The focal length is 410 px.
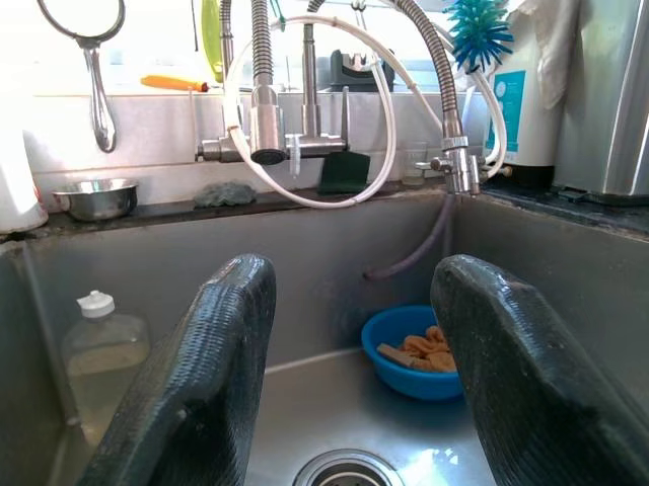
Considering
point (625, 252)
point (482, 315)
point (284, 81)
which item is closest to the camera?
point (482, 315)

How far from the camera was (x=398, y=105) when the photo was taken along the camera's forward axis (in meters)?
0.578

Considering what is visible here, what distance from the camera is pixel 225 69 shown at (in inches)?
17.77

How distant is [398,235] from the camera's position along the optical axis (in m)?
0.561

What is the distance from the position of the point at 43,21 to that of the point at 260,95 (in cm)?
33.1

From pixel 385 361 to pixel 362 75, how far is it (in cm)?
38.5

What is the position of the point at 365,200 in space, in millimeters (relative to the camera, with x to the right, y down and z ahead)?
(51, -49, 529)

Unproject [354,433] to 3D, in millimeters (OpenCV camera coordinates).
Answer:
(32, 216, 450)

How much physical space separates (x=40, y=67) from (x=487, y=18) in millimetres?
458

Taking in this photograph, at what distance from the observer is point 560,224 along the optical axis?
1.387 feet

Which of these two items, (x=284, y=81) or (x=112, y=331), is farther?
(x=284, y=81)

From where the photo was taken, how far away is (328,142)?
1.660ft

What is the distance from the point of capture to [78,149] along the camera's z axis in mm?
454

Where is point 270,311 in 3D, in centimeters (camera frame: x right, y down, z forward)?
(-1.3, 1.7, 9.7)

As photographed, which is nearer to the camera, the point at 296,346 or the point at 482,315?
the point at 482,315

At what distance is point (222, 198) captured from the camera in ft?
1.555

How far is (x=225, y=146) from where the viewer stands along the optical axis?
18.00 inches

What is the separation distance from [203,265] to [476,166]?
0.310 metres

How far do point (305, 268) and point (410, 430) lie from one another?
223 mm

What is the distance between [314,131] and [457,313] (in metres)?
0.437

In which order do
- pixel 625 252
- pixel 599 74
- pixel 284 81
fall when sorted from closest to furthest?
pixel 625 252 → pixel 599 74 → pixel 284 81

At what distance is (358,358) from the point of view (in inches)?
22.24

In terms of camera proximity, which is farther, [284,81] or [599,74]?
[284,81]
